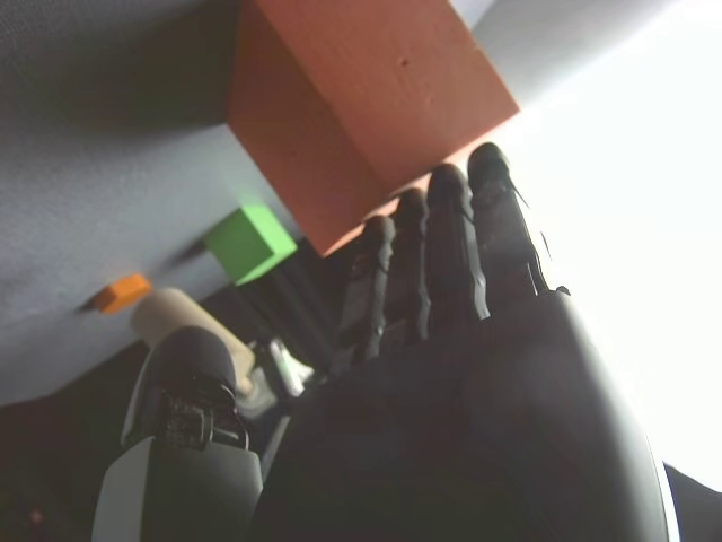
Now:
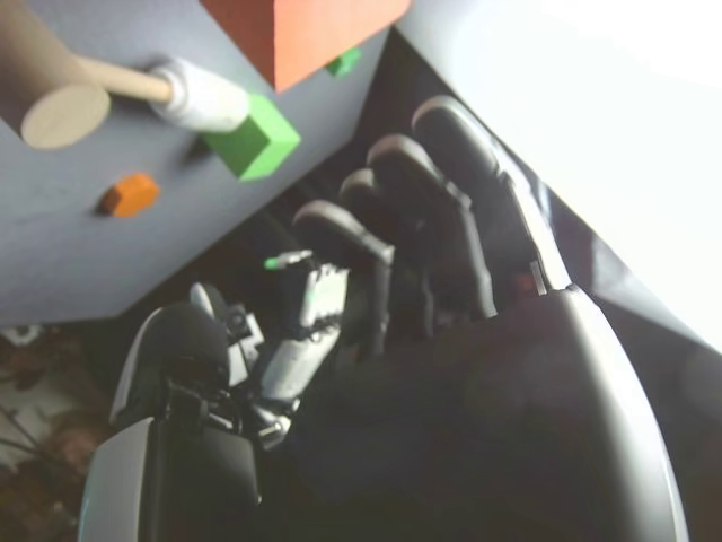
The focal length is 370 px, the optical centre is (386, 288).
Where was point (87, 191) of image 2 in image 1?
[83, 293]
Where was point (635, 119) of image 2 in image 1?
[576, 251]
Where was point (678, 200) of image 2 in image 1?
[610, 317]
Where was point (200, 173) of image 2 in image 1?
[187, 266]
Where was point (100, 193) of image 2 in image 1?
[93, 293]
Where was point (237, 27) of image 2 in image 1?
[303, 208]
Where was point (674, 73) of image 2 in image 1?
[607, 221]
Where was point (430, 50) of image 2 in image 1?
hidden
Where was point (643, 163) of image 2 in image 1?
[582, 285]
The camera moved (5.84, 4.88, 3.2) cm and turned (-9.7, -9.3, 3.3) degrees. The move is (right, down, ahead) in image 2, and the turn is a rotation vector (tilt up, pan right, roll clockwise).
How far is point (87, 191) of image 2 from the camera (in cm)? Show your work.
Match in image 1: (83, 293)
Lens distortion: small
Without the rotation = (83, 293) rotated by (9.7, 9.3, -3.3) degrees = (169, 247)
Shift in x = 169 - 87 = 82 px
Pixels from centre = 169 - 386 = -217 px
Depth = (focal length × move right - pixels from centre × move ahead) / shift = (370 × 5.84 - (-217) × 3.2) / 82 = (2160.8 - (-694.4)) / 82 = 2855.2 / 82 = 34.8 cm
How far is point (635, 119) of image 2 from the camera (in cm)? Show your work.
Match in image 1: (576, 251)
Lens distortion: small
Without the rotation = (576, 251) rotated by (9.7, 9.3, -3.3) degrees = (664, 164)
Shift in y = 164 - 119 = 45 px
Pixels from centre = 164 - 288 = -124 px
Depth = (focal length × move down - pixels from centre × move ahead) / shift = (370 × 4.88 - (-124) × 3.2) / 45 = (1805.6 - (-396.8)) / 45 = 2202.4 / 45 = 48.9 cm
